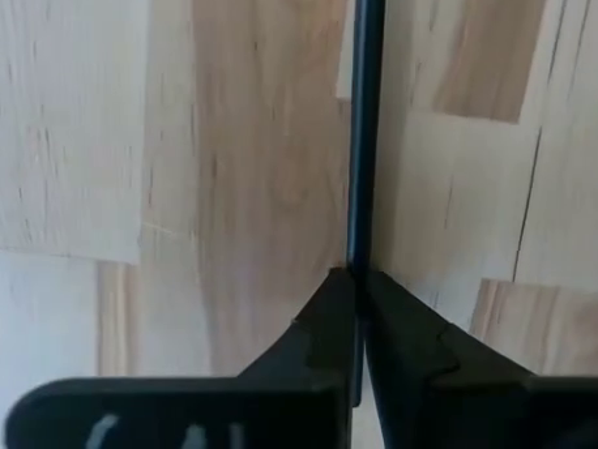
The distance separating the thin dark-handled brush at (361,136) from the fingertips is 4 cm.
